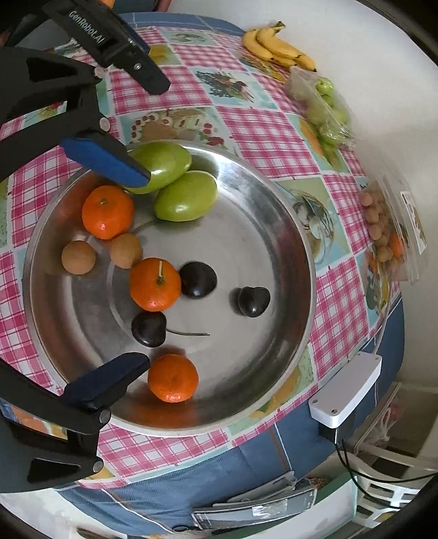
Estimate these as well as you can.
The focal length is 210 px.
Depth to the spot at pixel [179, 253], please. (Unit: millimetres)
Estimated at 168 millimetres.
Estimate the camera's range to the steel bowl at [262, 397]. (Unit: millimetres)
Depth: 136 millimetres.
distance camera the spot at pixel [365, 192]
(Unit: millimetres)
Estimated at 256 millimetres.
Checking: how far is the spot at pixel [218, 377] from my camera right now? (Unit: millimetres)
About 157 millimetres from the camera.
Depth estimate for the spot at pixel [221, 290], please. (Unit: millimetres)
Its depth is about 174 millimetres.
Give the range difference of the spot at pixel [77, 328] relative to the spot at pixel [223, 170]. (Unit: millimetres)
That's about -33 millimetres.
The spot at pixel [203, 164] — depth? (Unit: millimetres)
About 163 millimetres from the camera.
